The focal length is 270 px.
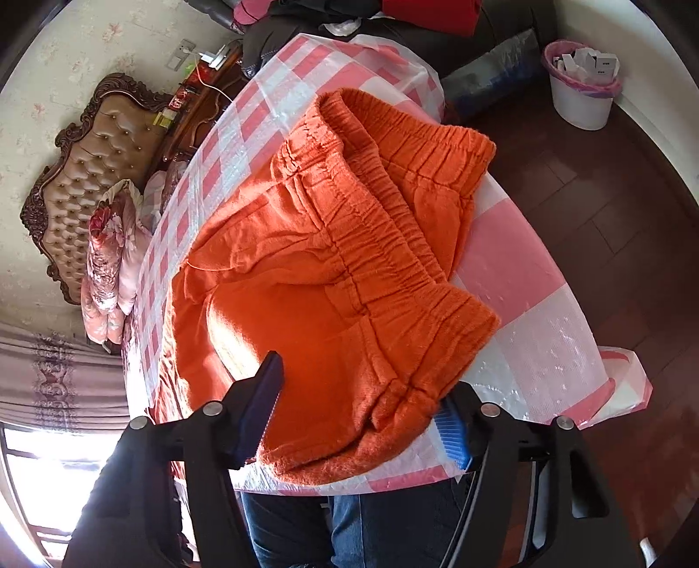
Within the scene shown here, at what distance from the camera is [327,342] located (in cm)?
12.3

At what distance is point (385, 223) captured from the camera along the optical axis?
12.3cm

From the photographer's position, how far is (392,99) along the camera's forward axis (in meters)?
0.174

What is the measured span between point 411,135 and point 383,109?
0.094 ft

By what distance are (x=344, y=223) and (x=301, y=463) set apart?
116mm

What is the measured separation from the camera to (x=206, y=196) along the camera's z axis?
1.153ft

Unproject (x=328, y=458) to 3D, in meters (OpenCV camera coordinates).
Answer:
(-0.009, 0.070, 0.096)

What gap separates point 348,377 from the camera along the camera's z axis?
109 millimetres

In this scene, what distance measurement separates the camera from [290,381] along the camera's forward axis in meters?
0.116

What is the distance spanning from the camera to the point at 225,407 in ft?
0.237

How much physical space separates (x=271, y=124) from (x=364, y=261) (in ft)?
0.836

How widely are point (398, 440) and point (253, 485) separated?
9.68 inches

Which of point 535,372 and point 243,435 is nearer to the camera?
point 243,435

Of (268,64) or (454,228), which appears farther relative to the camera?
(268,64)

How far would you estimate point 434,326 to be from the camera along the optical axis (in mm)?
98

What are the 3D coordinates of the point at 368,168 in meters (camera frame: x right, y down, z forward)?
(0.010, -0.067, 0.138)

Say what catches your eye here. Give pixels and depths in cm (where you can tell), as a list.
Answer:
- pink-and-white checked tablecloth (529, 306): 11.3 cm
- white bin (580, 88)
- tufted headboard (88, 175)

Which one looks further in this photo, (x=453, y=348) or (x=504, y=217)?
(x=504, y=217)
